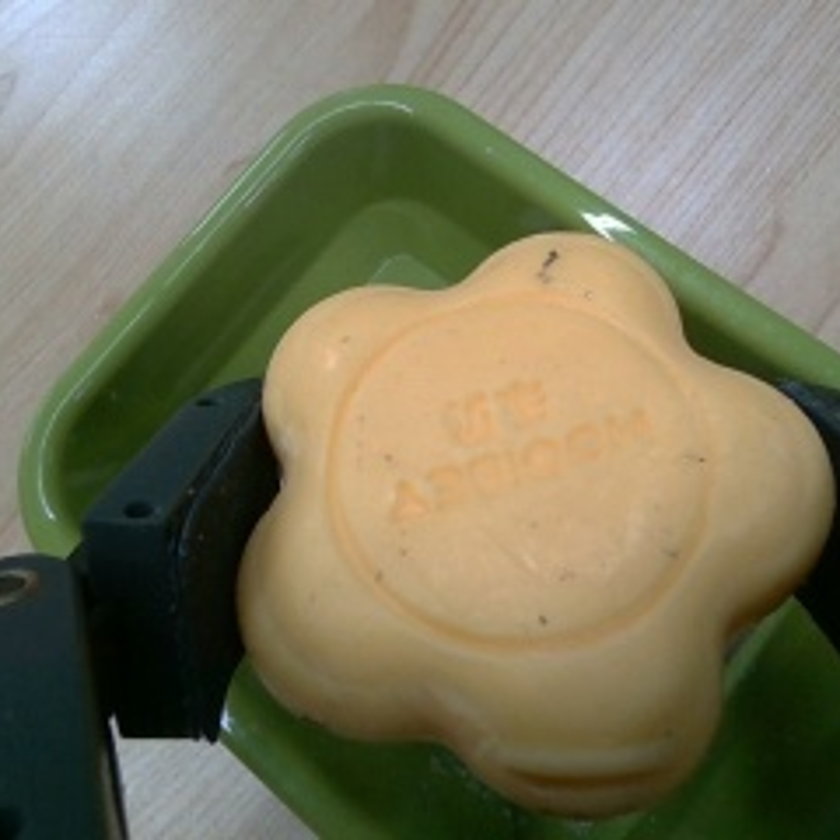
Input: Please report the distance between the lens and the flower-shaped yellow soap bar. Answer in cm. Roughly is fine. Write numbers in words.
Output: six centimetres
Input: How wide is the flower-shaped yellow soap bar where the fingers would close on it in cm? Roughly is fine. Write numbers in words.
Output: five centimetres
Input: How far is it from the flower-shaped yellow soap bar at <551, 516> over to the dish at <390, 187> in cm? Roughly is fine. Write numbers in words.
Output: seven centimetres
